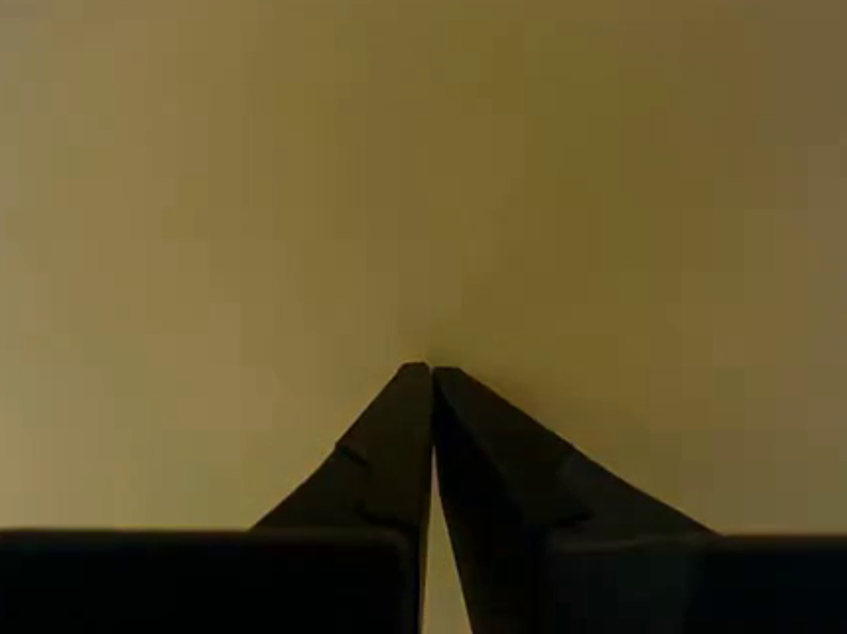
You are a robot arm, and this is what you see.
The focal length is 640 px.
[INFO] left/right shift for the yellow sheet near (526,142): Right: 1.4 centimetres.
